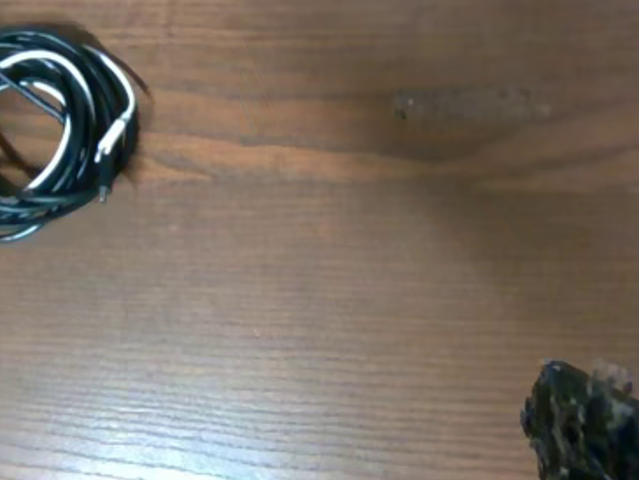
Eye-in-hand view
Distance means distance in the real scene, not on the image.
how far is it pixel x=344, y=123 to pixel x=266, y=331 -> 11.9 centimeters
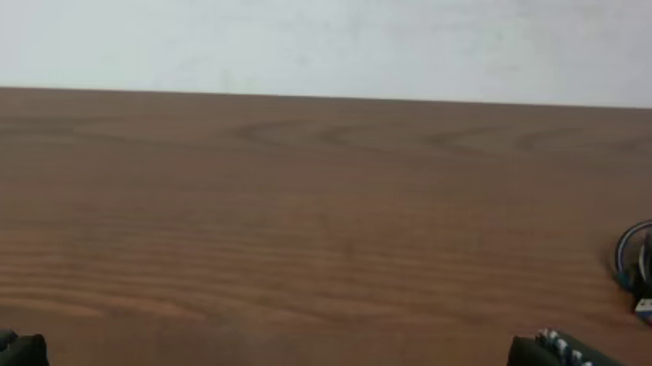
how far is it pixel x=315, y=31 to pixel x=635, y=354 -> 42.7 centimeters
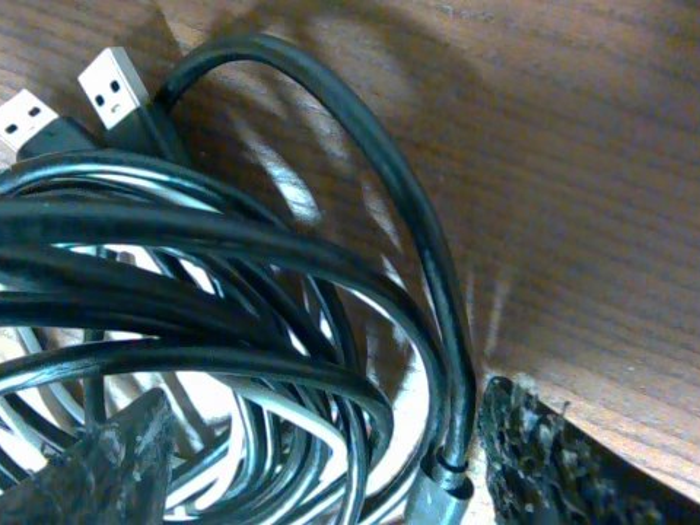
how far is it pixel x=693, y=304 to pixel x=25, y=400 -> 15.9 centimeters
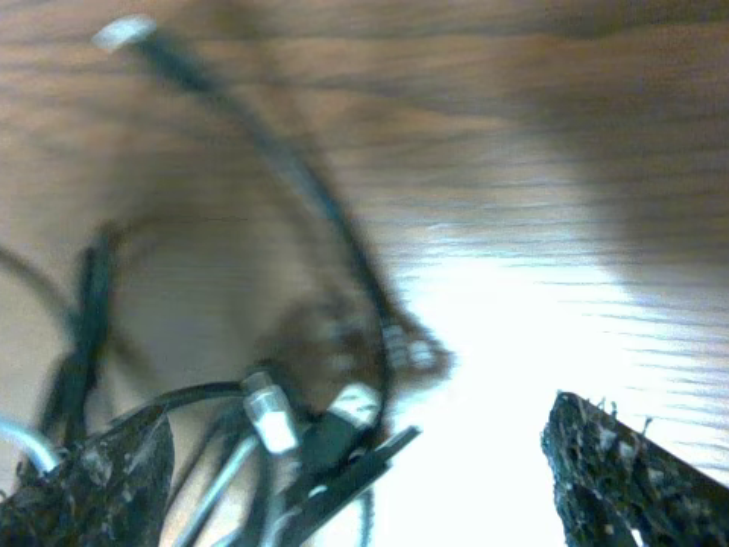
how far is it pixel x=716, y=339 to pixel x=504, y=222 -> 5.7 centimeters
